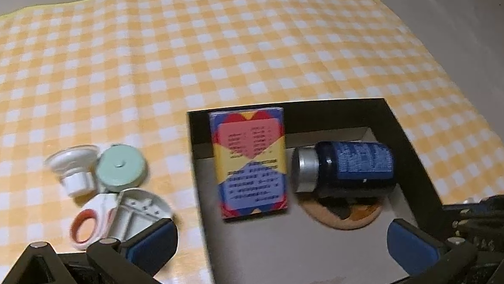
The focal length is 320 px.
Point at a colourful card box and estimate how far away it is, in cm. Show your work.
Pixel: (250, 164)
Edge pixels: (245, 112), (256, 215)
Span in pixels = sqrt((256 - 245)**2 + (215 - 112)**2) = 104 px
Real span ~ 9.0 cm
Depth = focal length * real span / span in pixels = 320 * 9.0 / 104 = 27.7 cm
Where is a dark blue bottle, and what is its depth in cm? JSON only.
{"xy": [346, 168], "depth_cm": 26.5}
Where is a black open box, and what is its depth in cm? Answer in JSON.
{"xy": [398, 142], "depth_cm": 29.8}
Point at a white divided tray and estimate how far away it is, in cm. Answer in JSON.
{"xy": [136, 213], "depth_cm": 24.5}
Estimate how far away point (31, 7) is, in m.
0.391
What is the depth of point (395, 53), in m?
0.509
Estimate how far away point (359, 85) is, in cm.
42.7
